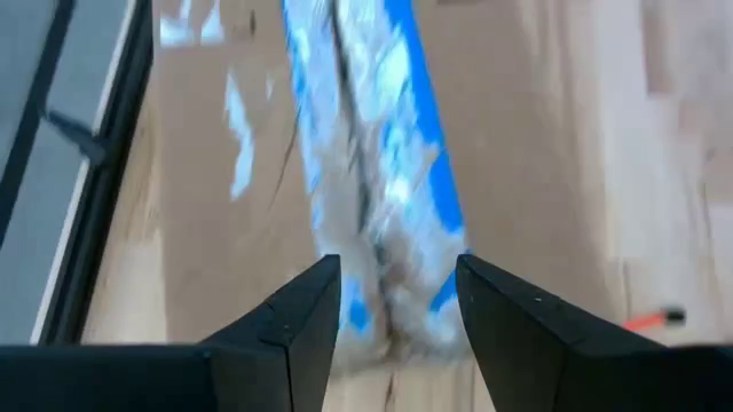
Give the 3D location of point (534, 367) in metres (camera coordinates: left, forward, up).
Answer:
(-0.030, 0.068, -0.029)

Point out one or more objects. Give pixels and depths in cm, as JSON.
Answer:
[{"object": "blue-and-white tape", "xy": [372, 172], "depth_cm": 18.8}]

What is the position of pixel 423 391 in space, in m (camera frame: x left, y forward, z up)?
(-0.044, 0.302, -0.149)

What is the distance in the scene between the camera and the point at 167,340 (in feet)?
1.02

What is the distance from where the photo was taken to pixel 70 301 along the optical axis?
0.31 meters

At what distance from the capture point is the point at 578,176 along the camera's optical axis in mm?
343

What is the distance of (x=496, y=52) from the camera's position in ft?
1.23

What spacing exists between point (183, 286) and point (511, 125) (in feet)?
1.10

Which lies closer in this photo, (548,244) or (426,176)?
(426,176)

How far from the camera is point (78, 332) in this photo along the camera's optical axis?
31.3 centimetres

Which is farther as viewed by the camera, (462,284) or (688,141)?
(688,141)

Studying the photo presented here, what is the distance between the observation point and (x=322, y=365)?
3.16 inches

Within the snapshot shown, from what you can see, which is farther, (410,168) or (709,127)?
(709,127)

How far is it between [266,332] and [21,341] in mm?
379

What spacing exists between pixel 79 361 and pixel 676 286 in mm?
411

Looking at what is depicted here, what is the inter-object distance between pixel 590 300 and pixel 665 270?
0.243ft

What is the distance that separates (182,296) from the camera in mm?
319

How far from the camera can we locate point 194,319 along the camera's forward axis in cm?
31.4
